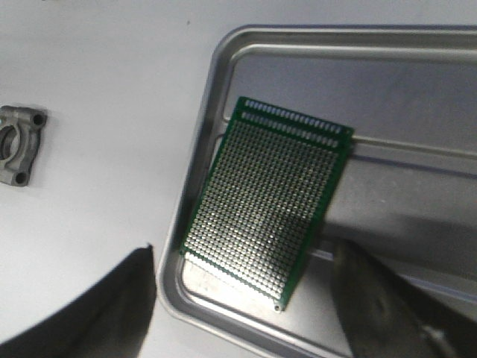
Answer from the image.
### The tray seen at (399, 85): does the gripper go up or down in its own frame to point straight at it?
Up

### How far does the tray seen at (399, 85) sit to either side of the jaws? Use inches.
Right by 2.7in

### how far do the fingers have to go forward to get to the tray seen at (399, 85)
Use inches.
Roughly 2.6in

